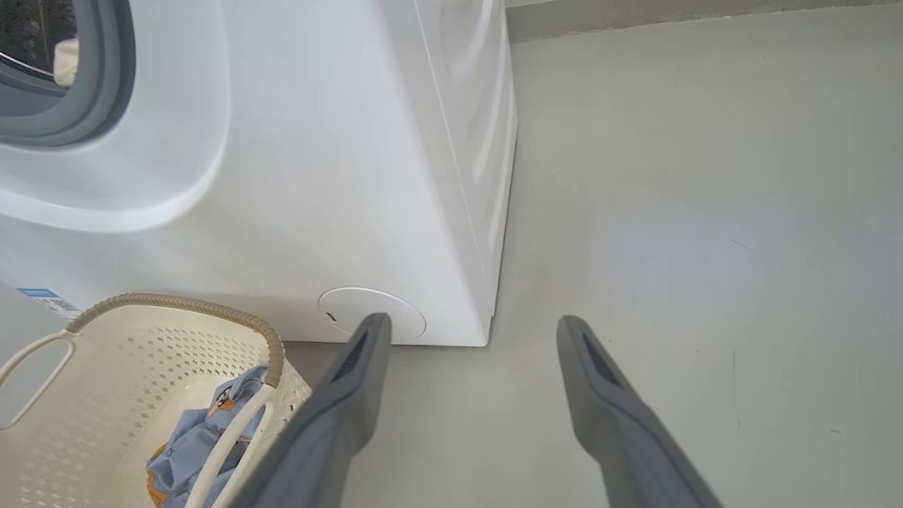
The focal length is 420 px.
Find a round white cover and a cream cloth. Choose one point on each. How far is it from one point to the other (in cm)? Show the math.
Round white cover: at (363, 298), depth: about 38.6 cm
Cream cloth: at (65, 62), depth: about 33.2 cm
Gap in the image plane: about 31.3 cm
Depth gap = 38.6 - 33.2 = 5.4 cm
Distance = sqrt(gap in the image plane^2 + depth gap^2) = sqrt(31.3^2 + 5.4^2) = 31.8 cm
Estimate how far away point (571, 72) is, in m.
0.763
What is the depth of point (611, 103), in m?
0.677
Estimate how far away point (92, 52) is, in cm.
23.8
